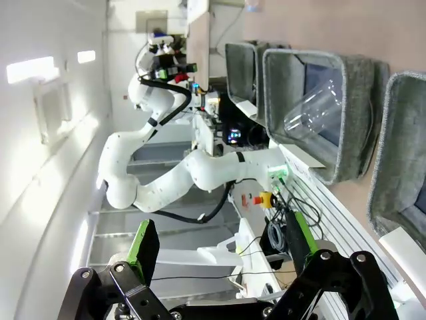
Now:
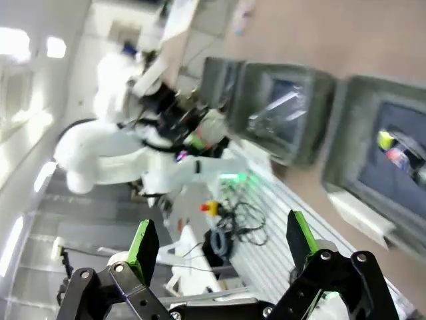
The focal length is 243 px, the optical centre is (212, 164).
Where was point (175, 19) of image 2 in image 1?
[194, 1]
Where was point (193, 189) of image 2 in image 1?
hidden
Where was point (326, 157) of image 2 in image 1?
[374, 186]
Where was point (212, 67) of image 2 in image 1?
[233, 54]
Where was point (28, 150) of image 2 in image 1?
[81, 155]
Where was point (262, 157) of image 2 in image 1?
[302, 167]
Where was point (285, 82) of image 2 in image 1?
[318, 66]
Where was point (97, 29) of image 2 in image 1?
[122, 23]
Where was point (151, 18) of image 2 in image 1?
[174, 1]
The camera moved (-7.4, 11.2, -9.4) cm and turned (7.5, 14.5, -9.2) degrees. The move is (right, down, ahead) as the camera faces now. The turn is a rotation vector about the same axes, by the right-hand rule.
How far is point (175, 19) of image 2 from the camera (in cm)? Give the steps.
Same point in image 1: (194, 1)
Lens distortion: too large to triangulate
Depth by eye: about 222.3 cm
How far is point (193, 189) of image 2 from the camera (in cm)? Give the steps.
Same point in image 1: hidden, so can't triangulate
Depth by eye: about 332.2 cm
